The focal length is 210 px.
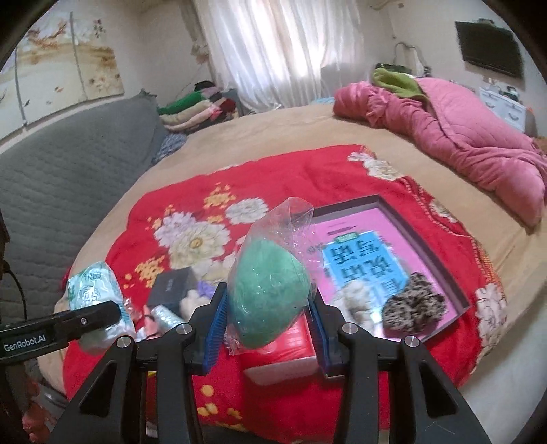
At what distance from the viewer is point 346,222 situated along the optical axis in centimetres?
40.2

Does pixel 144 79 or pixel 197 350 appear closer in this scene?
pixel 197 350

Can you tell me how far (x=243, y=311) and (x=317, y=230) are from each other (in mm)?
327

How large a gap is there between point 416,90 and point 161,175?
136.6cm

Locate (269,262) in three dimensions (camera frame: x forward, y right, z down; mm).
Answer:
(97, 0, 13)

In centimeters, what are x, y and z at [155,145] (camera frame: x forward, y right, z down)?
(133.6, -86.3, -66.9)

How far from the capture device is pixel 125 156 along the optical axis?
0.982 metres

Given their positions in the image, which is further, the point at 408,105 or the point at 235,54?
the point at 235,54

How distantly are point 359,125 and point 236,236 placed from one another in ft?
2.958

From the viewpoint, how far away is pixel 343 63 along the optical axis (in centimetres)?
206.7

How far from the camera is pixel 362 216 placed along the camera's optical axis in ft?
1.328

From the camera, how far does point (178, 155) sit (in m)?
1.134

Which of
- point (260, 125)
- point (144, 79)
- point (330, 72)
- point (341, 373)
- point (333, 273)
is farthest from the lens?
point (330, 72)

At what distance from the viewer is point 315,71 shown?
6.987ft

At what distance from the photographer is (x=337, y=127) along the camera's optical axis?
0.920m

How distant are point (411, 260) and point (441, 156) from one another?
512 mm

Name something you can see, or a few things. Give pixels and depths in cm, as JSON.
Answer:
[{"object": "red floral blanket", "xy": [307, 170], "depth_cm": 59.0}]

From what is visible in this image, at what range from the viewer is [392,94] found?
2.380 feet
